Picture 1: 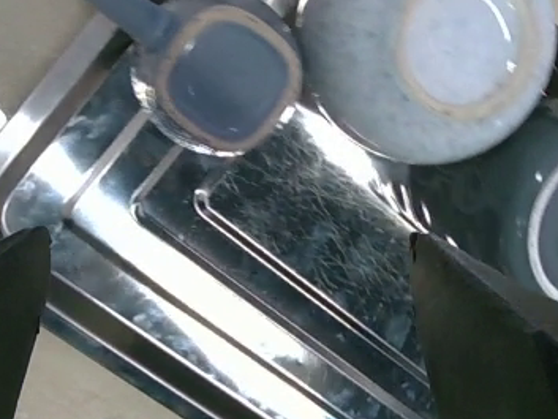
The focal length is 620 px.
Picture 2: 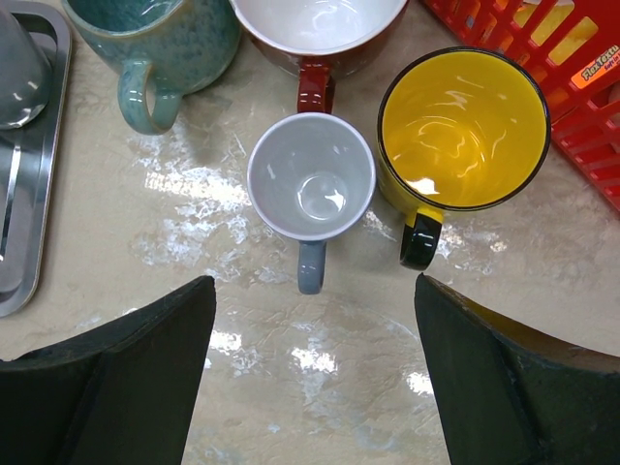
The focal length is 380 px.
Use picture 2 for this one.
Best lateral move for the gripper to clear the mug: left.
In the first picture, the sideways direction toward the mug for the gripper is right.
